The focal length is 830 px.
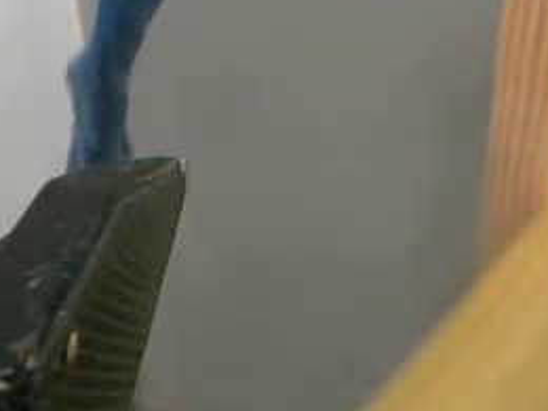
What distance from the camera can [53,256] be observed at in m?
0.075

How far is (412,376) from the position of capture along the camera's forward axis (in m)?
0.415

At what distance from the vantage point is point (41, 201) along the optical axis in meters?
0.083

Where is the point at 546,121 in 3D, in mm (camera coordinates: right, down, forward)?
(184, -57, 545)

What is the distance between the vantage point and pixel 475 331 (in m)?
0.442

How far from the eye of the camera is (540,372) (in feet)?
1.323

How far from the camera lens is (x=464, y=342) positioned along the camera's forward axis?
1.423ft

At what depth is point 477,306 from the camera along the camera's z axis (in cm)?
46.1

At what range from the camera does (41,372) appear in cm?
6.5

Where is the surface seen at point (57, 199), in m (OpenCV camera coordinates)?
(-0.021, -0.001, 0.083)

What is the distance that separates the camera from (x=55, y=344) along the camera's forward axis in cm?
6.7
